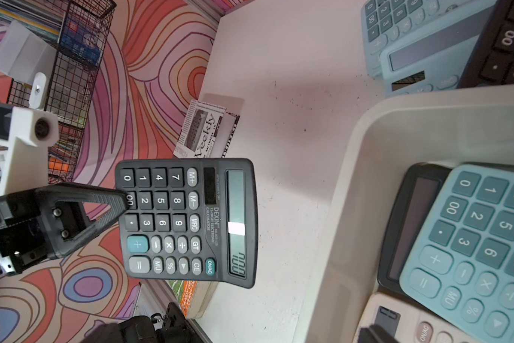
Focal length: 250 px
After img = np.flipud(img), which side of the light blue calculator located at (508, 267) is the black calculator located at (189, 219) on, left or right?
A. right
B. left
B.
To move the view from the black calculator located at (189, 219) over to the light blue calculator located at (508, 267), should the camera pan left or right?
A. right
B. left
A.
